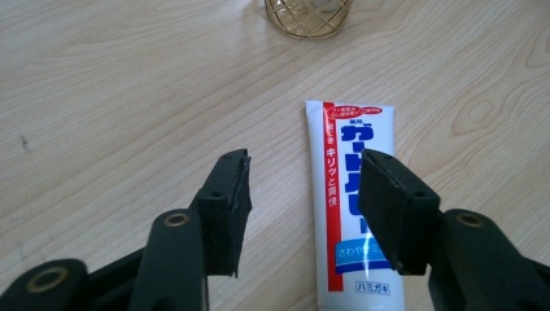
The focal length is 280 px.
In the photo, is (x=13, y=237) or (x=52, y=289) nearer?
(x=52, y=289)

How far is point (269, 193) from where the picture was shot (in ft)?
0.574

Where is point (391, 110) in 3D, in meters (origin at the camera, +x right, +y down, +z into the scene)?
(0.079, -0.030, 0.189)

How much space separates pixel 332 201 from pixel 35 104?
0.213 metres

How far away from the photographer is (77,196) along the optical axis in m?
0.171

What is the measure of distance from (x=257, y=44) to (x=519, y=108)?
0.664 feet

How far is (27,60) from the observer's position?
0.211 m

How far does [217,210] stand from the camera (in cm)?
7.5

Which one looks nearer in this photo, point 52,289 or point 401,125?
point 52,289

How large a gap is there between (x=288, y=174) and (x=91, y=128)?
0.450 feet

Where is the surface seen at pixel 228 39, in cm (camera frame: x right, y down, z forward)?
(-3.6, -9.3, 22.4)

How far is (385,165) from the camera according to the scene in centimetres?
8.7

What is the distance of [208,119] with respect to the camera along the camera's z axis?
19.5 centimetres

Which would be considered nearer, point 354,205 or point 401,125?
point 354,205

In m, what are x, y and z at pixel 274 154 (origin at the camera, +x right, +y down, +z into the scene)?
(0.000, 0.000, 0.186)

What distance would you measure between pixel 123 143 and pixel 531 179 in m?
0.270

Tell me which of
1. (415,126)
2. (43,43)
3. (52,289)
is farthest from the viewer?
(43,43)

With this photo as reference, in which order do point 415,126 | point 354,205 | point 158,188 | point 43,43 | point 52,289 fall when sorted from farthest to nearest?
point 43,43
point 415,126
point 158,188
point 354,205
point 52,289

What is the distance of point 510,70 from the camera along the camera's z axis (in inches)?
8.62

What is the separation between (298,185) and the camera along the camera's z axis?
17.7 cm

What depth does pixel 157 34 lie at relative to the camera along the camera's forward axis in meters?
0.225

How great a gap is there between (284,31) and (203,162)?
126mm

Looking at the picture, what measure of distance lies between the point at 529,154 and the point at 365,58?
13.1cm
